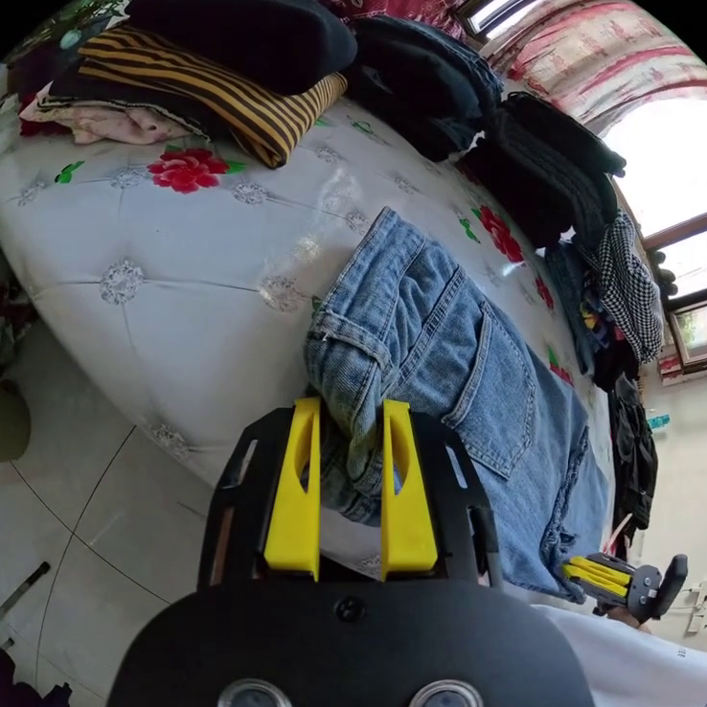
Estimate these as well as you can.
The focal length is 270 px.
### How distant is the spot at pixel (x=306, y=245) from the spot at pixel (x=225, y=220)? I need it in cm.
7.1 centimeters

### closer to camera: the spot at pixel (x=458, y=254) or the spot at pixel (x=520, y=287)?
the spot at pixel (x=458, y=254)

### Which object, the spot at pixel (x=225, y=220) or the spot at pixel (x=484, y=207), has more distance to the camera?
the spot at pixel (x=484, y=207)

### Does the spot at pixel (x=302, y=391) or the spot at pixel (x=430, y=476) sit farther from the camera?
the spot at pixel (x=302, y=391)

